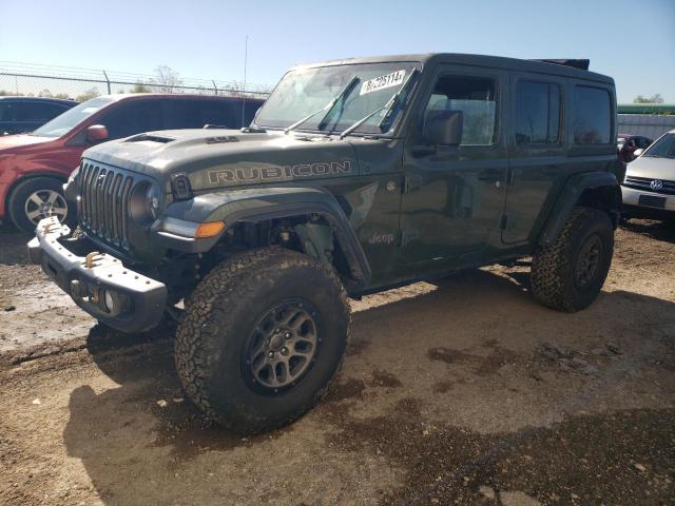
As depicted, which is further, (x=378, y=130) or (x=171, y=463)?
(x=378, y=130)

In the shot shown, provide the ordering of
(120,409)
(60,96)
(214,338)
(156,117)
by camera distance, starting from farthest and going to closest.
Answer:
(60,96) → (156,117) → (120,409) → (214,338)

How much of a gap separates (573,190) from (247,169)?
2.95 meters

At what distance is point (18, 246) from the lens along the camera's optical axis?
6.06m

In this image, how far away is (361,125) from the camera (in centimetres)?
330

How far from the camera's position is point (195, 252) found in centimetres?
238

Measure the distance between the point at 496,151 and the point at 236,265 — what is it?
219cm

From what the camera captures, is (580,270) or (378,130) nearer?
(378,130)

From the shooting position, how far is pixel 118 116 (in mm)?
6559

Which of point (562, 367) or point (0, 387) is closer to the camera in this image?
point (0, 387)

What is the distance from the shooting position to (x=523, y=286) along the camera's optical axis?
18.0 feet

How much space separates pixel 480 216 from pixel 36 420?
10.1ft

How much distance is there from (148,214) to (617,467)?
2728 mm

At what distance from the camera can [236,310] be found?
97.5 inches

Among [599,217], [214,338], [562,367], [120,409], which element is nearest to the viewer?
[214,338]

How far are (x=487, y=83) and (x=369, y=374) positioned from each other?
7.29 feet

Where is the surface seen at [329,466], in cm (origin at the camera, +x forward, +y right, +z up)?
(254, -4, -105)

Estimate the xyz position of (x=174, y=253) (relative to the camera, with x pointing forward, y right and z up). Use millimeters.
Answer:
(2846, -901, -3)

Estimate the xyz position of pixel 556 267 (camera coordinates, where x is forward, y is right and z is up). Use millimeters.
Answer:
(4488, 1909, -124)

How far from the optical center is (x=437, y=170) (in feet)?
11.1

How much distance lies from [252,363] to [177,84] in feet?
52.6

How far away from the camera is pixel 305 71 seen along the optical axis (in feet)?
13.1

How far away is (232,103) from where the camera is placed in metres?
7.31
